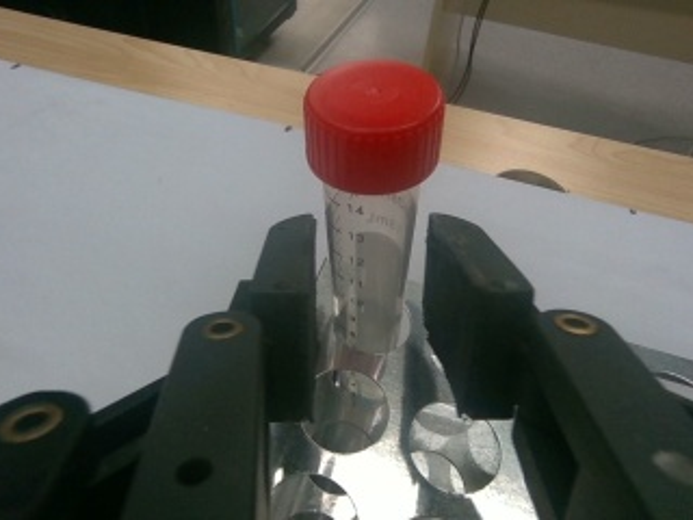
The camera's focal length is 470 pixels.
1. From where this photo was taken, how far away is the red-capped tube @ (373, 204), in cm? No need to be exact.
7 cm
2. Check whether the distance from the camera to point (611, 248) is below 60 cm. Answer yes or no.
Yes
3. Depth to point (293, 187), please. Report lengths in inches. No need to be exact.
10 in
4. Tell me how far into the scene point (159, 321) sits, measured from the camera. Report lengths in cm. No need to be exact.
19 cm
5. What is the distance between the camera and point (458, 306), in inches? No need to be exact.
3 in
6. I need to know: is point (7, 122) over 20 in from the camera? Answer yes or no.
No
